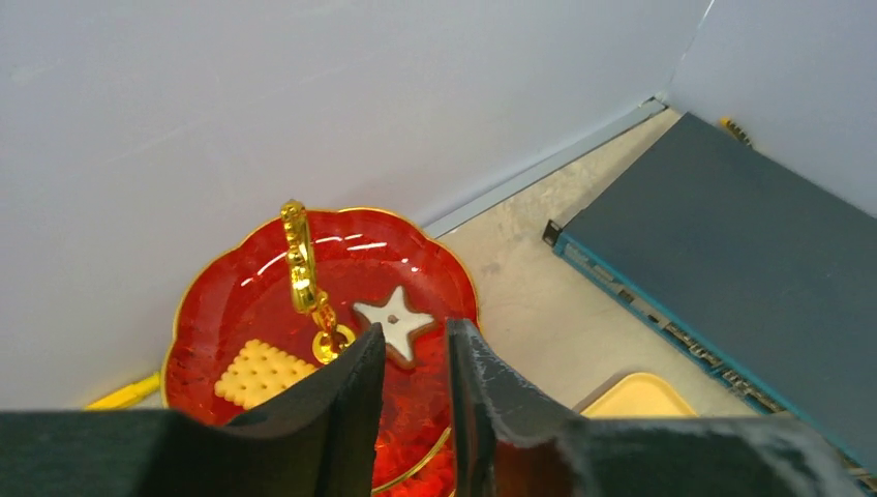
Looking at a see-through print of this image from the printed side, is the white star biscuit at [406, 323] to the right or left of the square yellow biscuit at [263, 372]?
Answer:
right
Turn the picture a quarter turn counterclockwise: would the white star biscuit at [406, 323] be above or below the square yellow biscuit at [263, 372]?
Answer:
above
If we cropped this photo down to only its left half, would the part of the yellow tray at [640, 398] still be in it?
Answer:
no
